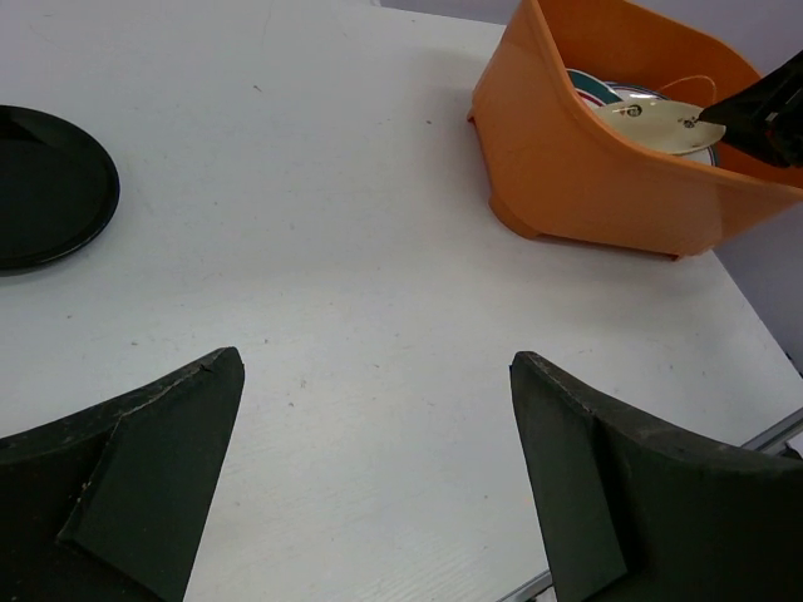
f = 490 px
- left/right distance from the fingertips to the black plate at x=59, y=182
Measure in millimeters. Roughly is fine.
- Just about 257 millimeters left.
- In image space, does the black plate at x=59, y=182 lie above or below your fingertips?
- In the image, the black plate at x=59, y=182 is above the fingertips.
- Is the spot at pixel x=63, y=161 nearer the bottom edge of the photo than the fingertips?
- No.
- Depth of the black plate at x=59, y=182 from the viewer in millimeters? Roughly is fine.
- I'd say 382 millimeters.
